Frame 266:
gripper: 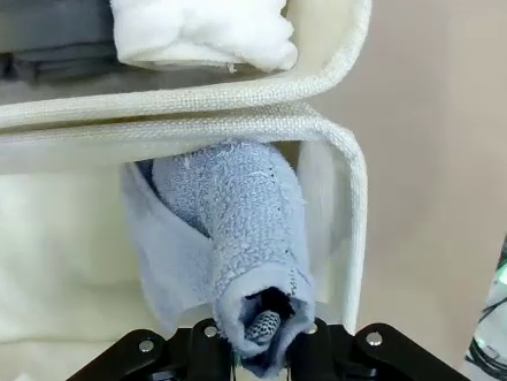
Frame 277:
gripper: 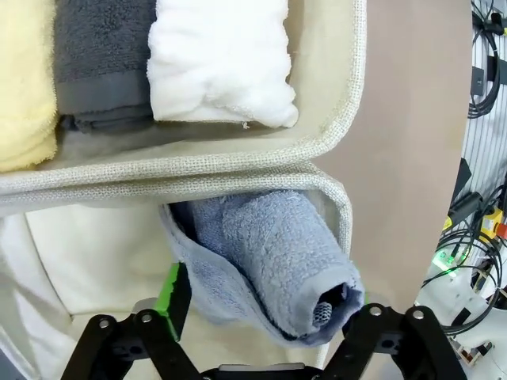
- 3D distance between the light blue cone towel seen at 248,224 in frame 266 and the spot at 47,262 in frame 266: 22.5 centimeters
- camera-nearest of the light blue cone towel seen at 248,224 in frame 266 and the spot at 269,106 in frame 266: The light blue cone towel seen at 248,224 in frame 266
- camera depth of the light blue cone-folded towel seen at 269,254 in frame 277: 10.9 centimeters
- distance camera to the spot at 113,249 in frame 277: 26.1 centimeters
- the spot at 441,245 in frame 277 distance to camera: 57.5 centimeters
